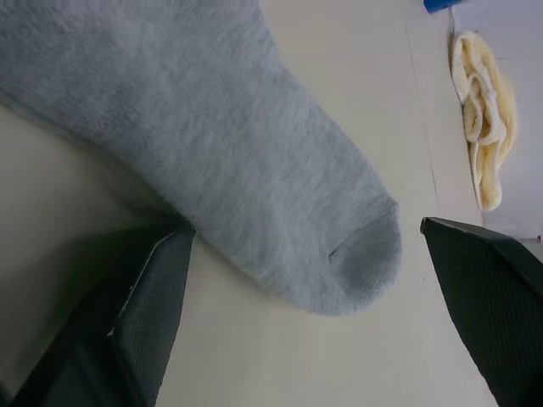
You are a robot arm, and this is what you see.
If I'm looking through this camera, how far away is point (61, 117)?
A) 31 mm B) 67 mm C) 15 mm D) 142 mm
B
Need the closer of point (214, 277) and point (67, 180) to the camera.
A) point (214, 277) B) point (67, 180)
B
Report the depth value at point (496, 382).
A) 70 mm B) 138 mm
A
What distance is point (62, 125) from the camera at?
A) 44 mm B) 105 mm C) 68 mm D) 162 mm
C
